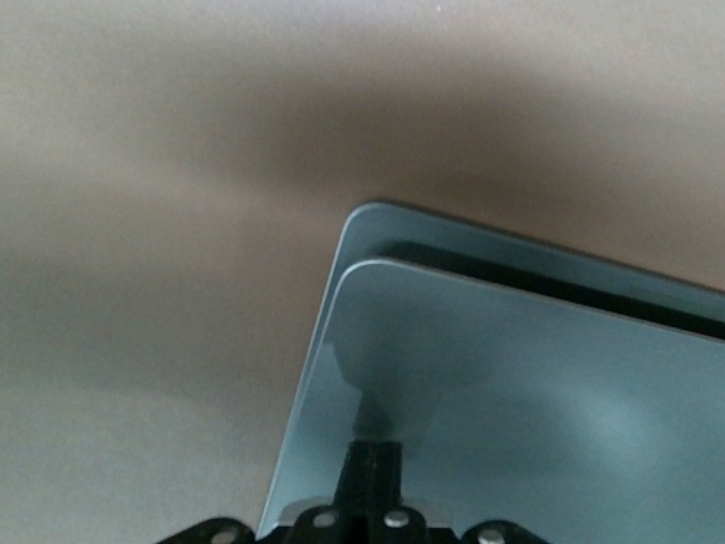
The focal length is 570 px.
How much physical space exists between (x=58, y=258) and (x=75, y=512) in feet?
0.336

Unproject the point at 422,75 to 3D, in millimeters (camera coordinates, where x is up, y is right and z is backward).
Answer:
(50, 15, -144)

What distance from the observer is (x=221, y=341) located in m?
0.181

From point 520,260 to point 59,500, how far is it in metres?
0.180

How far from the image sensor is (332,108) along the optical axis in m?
0.148

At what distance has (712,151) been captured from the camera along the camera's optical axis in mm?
152

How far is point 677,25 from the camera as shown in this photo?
137 mm

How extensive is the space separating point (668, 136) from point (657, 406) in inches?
3.39

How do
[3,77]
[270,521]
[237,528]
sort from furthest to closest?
1. [270,521]
2. [3,77]
3. [237,528]

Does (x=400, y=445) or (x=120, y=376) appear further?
(x=120, y=376)

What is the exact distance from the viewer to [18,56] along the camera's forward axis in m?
0.143

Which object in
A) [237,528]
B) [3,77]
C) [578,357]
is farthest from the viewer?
[578,357]

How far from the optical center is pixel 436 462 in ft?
0.626

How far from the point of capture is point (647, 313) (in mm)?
172

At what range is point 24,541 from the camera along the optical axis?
220mm

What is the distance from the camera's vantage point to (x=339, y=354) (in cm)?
17.3

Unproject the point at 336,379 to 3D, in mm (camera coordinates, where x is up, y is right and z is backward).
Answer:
(-33, -8, -178)

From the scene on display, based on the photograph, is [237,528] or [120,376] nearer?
[237,528]

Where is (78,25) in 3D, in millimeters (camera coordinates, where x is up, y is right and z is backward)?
(58, -67, -139)

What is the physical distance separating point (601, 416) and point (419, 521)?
90 millimetres

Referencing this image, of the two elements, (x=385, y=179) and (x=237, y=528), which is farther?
(x=385, y=179)

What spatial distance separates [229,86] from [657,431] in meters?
0.169

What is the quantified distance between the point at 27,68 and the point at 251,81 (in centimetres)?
5.4
